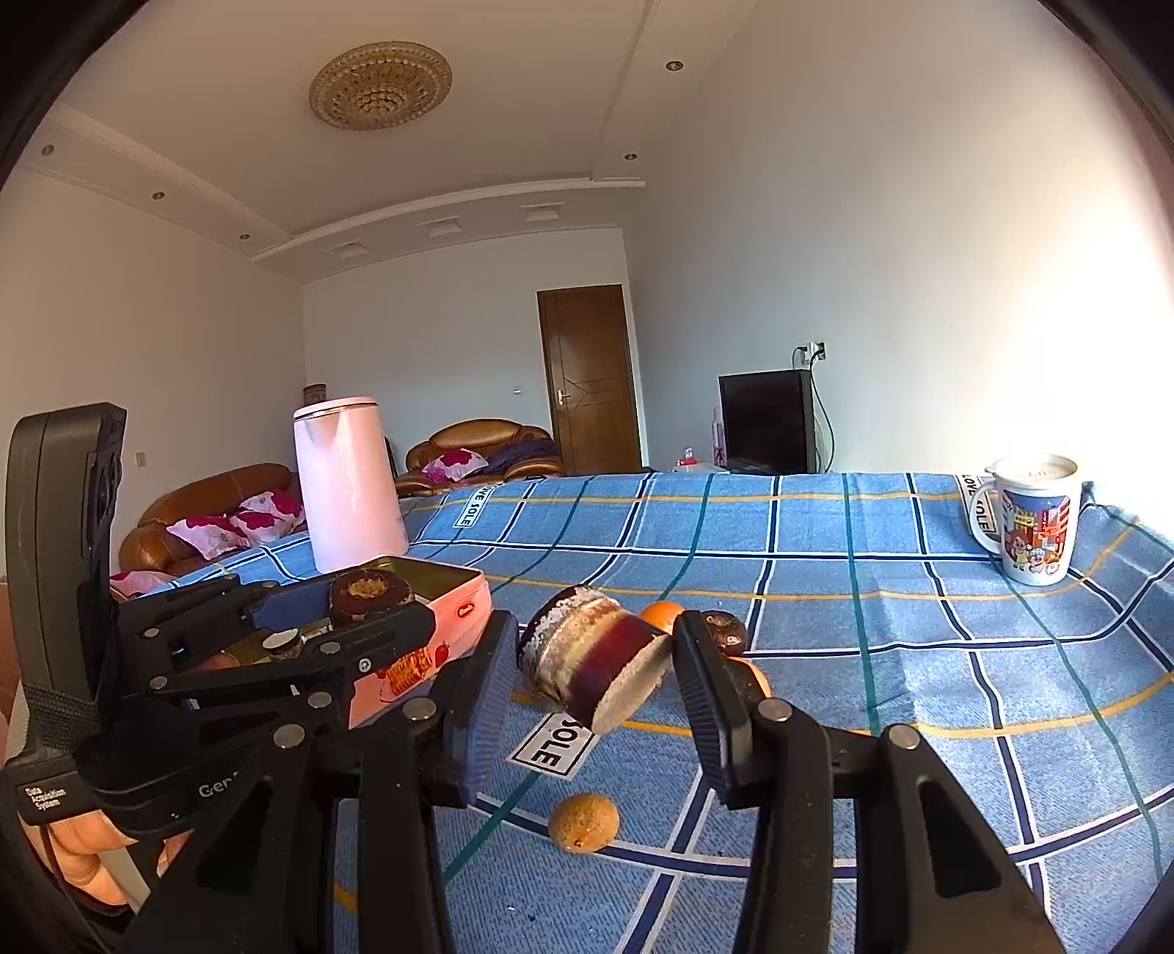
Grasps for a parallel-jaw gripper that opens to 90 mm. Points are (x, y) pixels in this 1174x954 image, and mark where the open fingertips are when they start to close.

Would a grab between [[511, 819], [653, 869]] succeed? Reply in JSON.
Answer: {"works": true}

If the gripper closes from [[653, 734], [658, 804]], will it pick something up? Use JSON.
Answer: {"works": false, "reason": "misses"}

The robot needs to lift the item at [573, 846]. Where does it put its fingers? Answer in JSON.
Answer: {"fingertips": [[525, 845], [646, 820]]}

